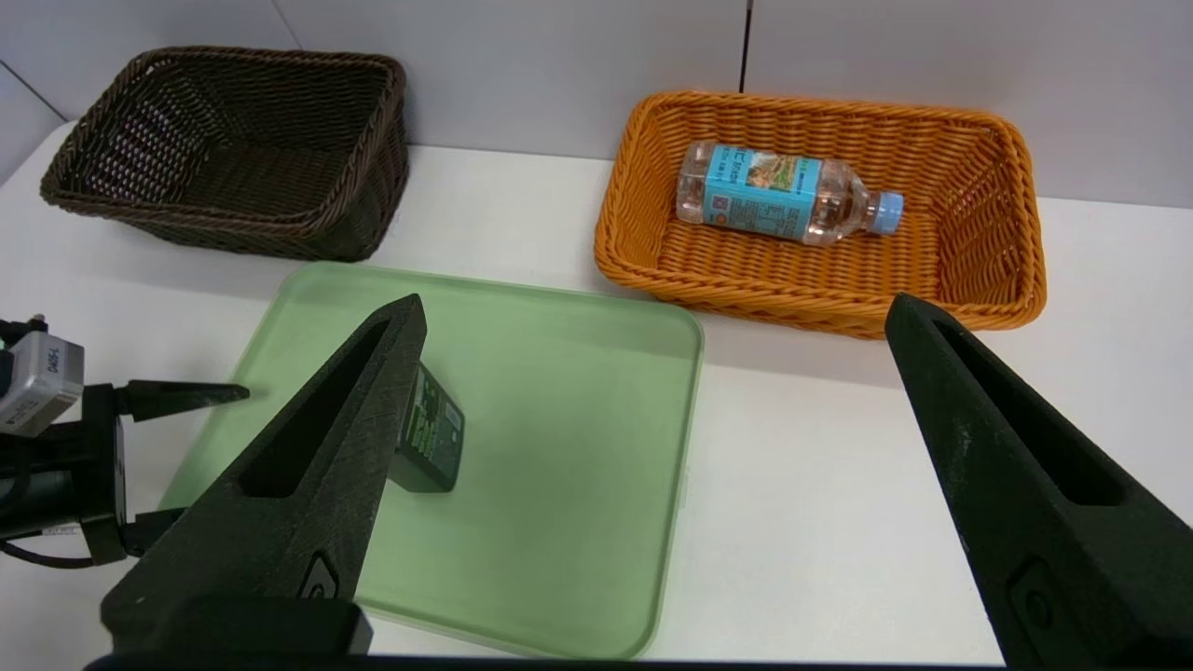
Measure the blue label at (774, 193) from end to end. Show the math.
Actual span ≈ 8.4 cm
Endpoints: (705, 181), (813, 200)
Span in the image = √((813 − 705)² + (200 − 181)²) = 110 px
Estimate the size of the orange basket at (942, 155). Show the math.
Actual span ≈ 29.7 cm
Endpoints: (604, 202), (1039, 232)
Span in the image = √((1039 − 604)² + (232 − 202)²) = 436 px
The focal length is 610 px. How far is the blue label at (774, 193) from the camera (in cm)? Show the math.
Distance from the camera = focal length × actual span / span in the image = 610 × 8.4 / 110 = 46.6 cm
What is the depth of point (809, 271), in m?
0.495
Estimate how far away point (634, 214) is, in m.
0.484
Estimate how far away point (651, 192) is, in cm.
51.5
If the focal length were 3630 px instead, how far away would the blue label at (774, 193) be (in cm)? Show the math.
Distance from the camera = focal length × actual span / span in the image = 3630 × 8.4 / 110 = 277.2 cm
